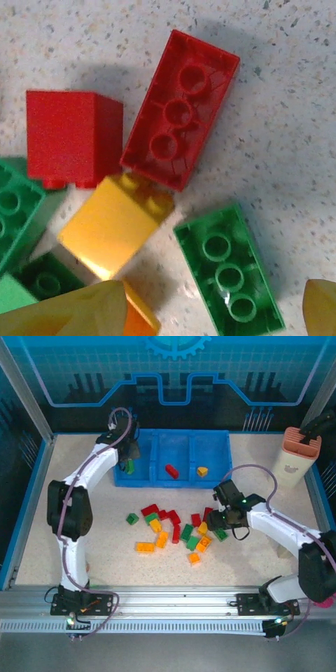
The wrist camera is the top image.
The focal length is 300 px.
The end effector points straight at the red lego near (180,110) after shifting 1.5 cm left and 4.2 cm up.
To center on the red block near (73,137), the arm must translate left.
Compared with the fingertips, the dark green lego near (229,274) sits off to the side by 0.8 cm right.
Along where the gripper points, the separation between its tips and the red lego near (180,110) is 7.1 cm.
